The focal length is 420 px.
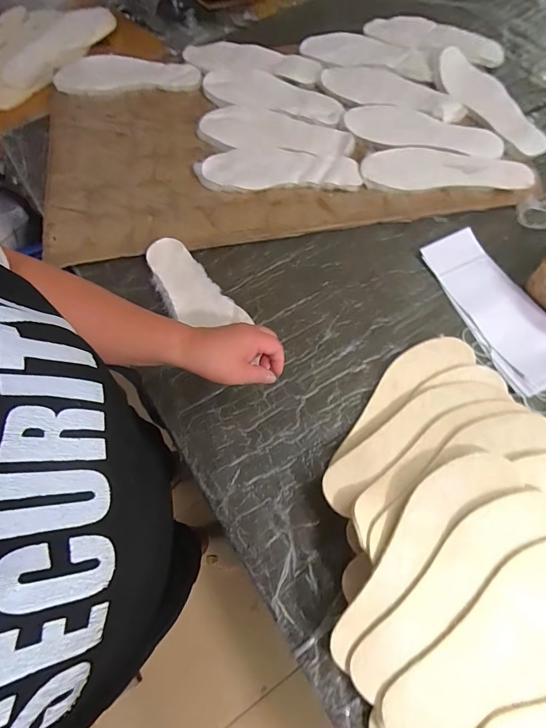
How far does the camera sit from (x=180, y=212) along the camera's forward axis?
2.288 ft

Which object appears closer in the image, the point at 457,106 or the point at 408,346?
the point at 408,346

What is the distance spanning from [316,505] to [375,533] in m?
0.09

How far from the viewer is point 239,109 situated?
29.85 inches

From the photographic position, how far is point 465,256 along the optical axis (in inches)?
25.57

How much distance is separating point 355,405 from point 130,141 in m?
0.62

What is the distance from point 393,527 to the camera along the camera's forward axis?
16.90 inches

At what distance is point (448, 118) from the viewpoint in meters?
0.74

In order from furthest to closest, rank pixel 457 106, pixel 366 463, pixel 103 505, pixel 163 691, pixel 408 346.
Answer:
pixel 163 691
pixel 457 106
pixel 408 346
pixel 366 463
pixel 103 505

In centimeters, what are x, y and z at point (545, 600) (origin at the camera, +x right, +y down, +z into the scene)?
(25.6, 22.3, 39.4)

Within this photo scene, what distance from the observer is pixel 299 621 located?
1.510 ft

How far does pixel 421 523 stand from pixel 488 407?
0.19 m

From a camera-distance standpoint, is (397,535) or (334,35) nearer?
(397,535)

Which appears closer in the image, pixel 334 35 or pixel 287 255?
pixel 287 255

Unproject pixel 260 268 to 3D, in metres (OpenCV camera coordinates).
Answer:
(-0.021, -0.150, 0.661)

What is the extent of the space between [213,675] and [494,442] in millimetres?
1013

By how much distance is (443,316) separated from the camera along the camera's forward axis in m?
0.62

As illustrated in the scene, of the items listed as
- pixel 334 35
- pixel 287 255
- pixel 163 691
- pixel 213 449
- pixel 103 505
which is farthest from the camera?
pixel 163 691

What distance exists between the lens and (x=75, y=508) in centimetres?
26.0

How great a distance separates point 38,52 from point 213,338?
2.685ft

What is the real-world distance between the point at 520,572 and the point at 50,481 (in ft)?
1.38

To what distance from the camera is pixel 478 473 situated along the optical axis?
457mm

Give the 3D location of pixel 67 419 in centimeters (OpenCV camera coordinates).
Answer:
(-13.5, 3.7, 27.4)
